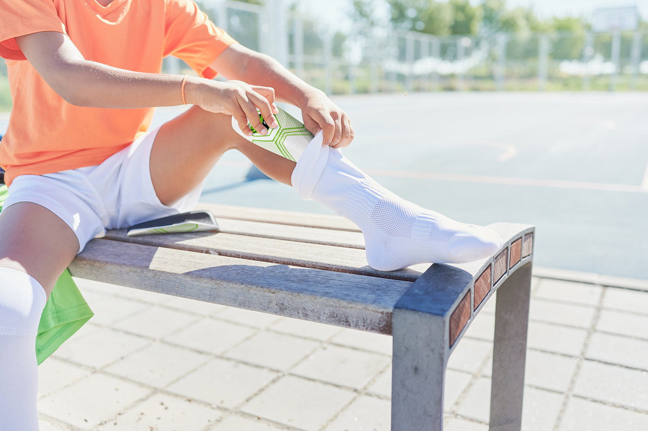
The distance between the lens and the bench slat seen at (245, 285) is 1.3 m.
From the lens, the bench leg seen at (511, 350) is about 1.6 m away.
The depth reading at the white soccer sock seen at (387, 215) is 1.4 m.
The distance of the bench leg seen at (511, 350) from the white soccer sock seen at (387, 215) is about 0.4 m.
